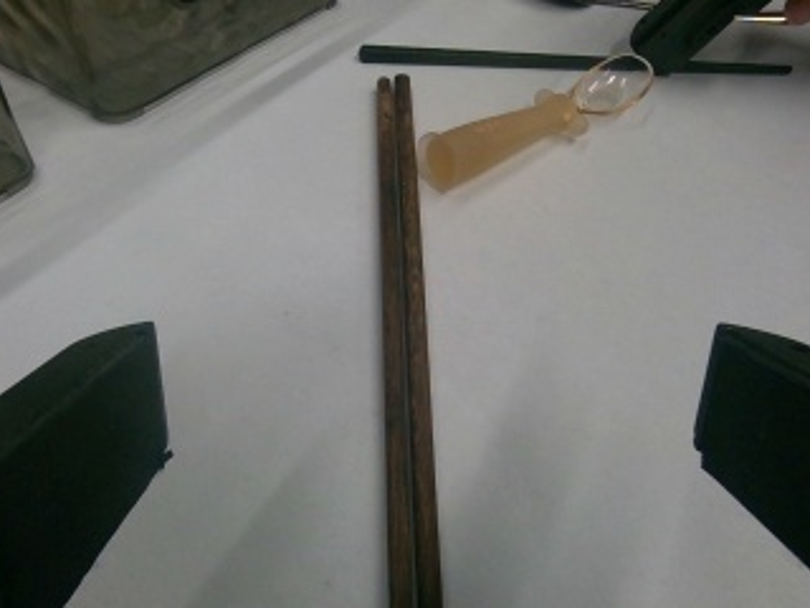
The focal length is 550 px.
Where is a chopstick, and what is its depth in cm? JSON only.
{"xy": [413, 573], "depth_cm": 11.6}
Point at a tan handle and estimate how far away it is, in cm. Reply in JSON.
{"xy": [464, 150], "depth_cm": 19.1}
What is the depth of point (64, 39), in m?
0.18
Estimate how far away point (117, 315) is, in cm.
14.9
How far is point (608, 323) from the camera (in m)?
0.17
